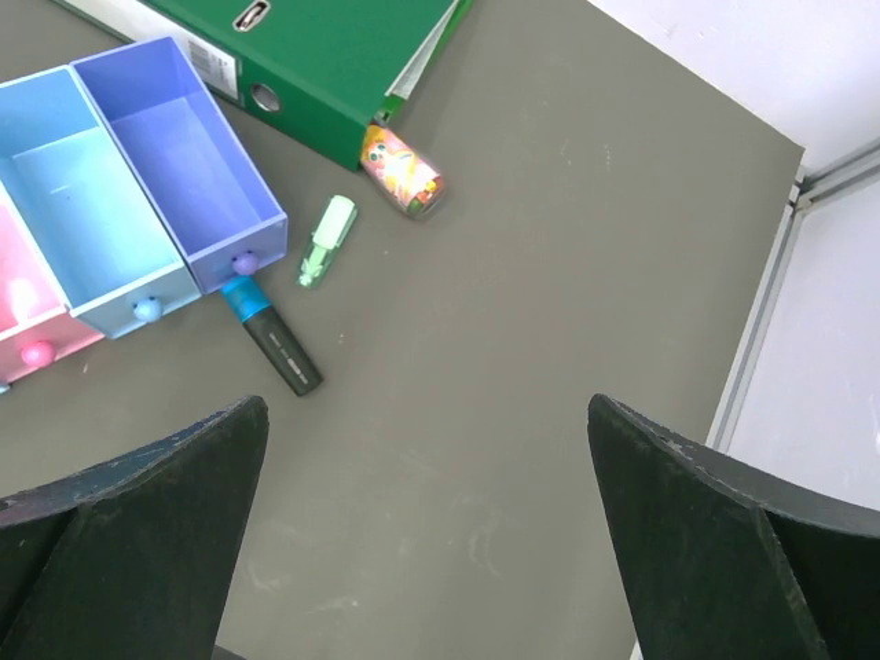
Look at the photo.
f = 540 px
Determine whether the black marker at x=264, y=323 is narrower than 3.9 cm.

yes

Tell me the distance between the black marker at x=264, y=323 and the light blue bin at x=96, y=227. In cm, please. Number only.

15.2

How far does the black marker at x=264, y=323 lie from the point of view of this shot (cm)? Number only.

42.0

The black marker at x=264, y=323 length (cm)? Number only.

10.5

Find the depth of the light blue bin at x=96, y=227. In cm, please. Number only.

41.7

